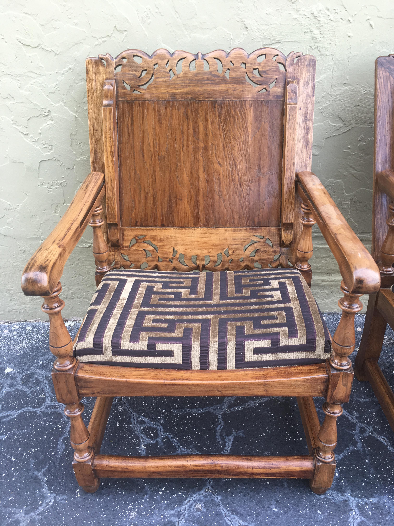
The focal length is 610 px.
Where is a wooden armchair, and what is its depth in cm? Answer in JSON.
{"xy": [195, 218], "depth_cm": 147.3}
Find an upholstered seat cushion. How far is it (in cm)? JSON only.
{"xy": [204, 320], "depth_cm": 122.9}
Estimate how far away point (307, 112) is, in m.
1.41
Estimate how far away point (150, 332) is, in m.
1.20
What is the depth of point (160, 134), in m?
1.43
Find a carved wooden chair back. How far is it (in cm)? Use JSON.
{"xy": [201, 155], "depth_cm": 143.6}
